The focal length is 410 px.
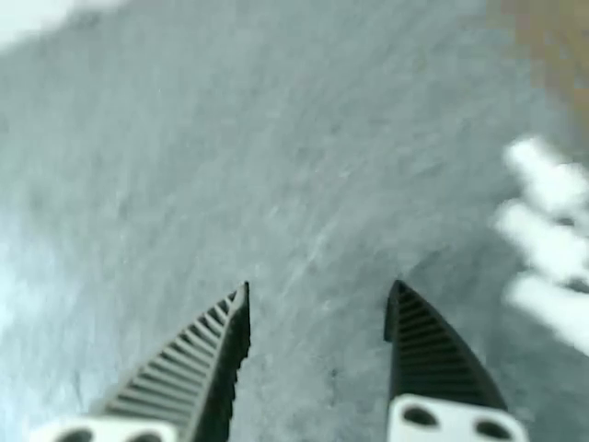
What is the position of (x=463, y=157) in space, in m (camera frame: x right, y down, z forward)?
(0.093, -0.036, 0.228)

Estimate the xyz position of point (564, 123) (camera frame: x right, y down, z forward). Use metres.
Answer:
(0.144, -0.053, 0.221)

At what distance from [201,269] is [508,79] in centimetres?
21.1

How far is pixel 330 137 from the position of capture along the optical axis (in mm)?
260

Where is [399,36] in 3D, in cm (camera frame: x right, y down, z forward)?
(7.2, -12.6, 28.2)

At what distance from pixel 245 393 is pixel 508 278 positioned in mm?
140

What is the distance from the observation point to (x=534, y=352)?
0.182m

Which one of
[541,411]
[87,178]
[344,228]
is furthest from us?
[87,178]

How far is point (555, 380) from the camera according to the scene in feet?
0.576

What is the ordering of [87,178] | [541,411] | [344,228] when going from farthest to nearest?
1. [87,178]
2. [344,228]
3. [541,411]

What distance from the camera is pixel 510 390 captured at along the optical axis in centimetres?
17.9

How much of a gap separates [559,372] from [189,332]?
16.2cm

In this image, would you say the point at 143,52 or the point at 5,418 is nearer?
the point at 5,418

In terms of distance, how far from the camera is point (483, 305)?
195mm

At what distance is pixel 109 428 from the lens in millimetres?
71

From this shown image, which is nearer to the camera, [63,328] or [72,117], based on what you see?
[63,328]

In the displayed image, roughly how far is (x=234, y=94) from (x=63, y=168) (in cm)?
14.6

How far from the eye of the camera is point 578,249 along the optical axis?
0.579 ft

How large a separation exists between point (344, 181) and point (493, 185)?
0.079m

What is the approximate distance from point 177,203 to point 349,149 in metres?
0.117

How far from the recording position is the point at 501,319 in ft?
0.624

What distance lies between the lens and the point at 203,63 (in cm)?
32.6

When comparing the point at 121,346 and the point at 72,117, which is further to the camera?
the point at 72,117
